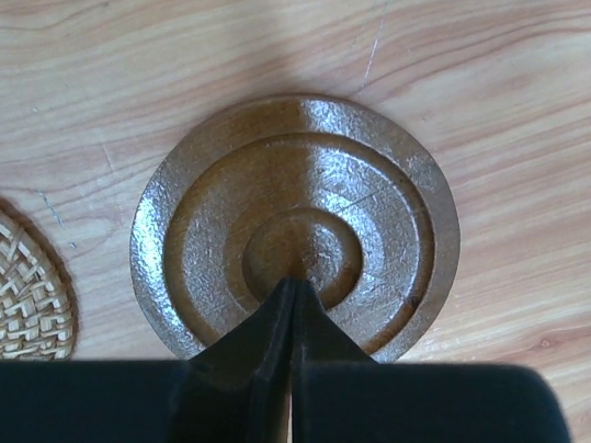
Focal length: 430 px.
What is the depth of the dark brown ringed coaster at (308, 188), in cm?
13.9
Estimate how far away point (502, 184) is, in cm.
15.1
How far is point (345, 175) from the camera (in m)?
0.13
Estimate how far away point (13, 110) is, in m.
0.12
